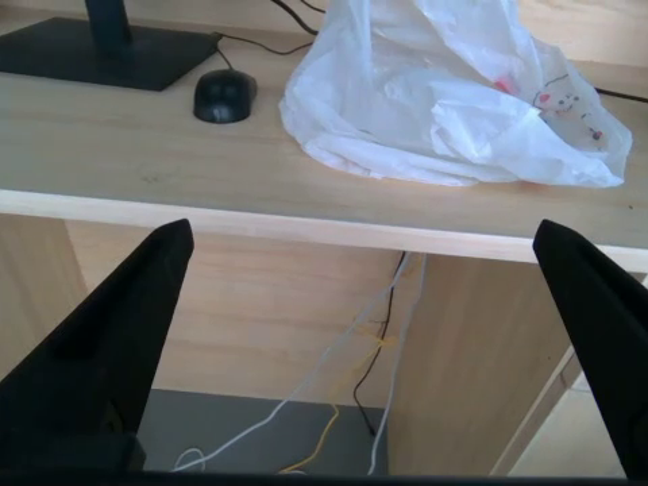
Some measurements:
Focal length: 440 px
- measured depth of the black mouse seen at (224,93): 37.4 cm.
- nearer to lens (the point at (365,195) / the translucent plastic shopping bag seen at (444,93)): The translucent plastic shopping bag seen at (444,93).
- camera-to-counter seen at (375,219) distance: 26.7 cm.
